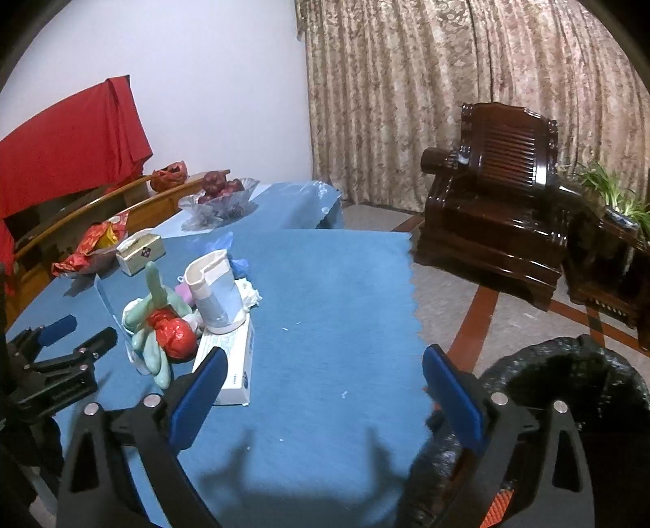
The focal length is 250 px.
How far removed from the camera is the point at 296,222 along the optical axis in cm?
70.4

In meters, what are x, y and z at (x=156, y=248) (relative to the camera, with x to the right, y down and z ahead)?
(-0.416, -0.070, 0.512)

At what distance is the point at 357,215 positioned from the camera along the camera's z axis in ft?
6.741

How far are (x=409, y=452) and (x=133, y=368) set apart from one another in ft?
1.098

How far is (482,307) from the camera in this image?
3.168 ft

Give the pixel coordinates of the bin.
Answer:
(568,390)

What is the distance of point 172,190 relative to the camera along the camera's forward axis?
3.847ft

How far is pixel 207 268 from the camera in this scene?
239 mm

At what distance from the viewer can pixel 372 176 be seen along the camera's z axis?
2.145 metres

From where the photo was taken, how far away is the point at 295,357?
258 mm

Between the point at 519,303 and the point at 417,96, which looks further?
the point at 417,96

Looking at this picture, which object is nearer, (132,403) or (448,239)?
(132,403)

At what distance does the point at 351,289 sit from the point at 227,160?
1.867m

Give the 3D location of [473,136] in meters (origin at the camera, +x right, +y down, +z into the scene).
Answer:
(0.982, -0.933, 1.249)

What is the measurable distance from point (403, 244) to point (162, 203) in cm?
131.4

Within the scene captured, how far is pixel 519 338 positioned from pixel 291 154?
2352mm

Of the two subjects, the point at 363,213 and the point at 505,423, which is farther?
the point at 363,213

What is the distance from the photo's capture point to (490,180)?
1260mm
